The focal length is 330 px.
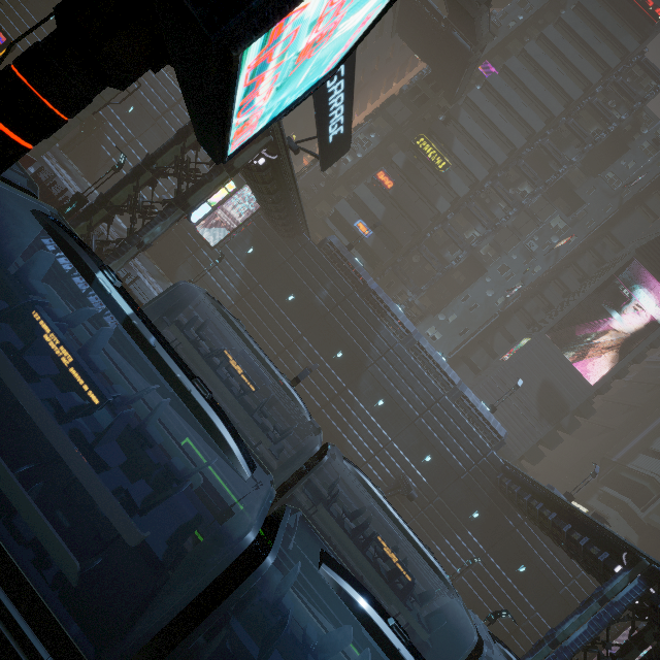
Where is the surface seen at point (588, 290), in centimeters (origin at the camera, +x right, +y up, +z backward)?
(3082, 474, -3938)

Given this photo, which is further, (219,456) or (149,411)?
(219,456)

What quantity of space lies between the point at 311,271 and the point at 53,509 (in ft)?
81.6

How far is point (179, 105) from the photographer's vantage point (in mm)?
30703

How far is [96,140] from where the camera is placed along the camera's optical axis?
30.7 m

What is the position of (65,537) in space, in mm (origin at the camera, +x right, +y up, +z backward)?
(-4975, -3908, -6207)

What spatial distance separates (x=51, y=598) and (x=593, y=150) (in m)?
63.5

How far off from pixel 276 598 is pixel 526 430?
135ft

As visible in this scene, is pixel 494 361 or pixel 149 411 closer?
pixel 149 411

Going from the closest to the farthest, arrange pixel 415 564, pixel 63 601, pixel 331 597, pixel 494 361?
1. pixel 63 601
2. pixel 331 597
3. pixel 415 564
4. pixel 494 361

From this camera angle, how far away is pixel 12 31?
104 feet

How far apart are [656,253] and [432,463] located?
3728 cm

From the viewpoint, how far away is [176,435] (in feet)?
37.5

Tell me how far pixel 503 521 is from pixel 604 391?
1020 inches

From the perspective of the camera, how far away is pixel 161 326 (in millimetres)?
13977

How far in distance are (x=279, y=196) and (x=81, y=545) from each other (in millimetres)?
20530

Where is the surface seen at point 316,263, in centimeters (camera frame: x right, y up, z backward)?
(-124, 593, -2942)

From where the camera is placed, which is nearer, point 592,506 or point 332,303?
point 332,303

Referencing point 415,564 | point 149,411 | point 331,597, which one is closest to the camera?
point 149,411

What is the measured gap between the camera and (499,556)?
2767 centimetres

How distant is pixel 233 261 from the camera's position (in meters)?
29.6

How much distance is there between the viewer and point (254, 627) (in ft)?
19.9

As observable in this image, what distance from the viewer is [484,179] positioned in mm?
42188
